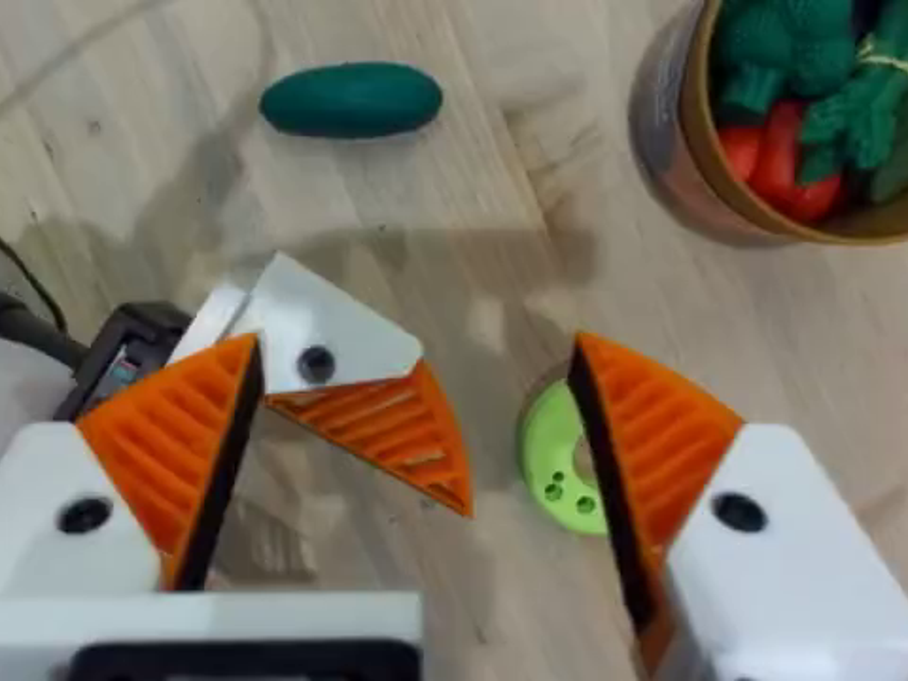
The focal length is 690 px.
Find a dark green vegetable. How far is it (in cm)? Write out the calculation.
Position in the image: (347, 99)
Endpoints: (260, 100), (443, 100)
Span in the image = 443 - 260 = 183 px
True span ≈ 9.0 cm
Distance = focal length * true span / span in the image = 690 * 9.0 / 183 = 33.9 cm
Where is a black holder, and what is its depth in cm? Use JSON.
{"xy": [131, 349], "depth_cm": 18.7}
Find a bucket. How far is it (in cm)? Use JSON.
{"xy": [689, 161], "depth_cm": 29.9}
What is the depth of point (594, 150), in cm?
36.5
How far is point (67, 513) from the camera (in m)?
0.117
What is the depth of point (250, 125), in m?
0.359
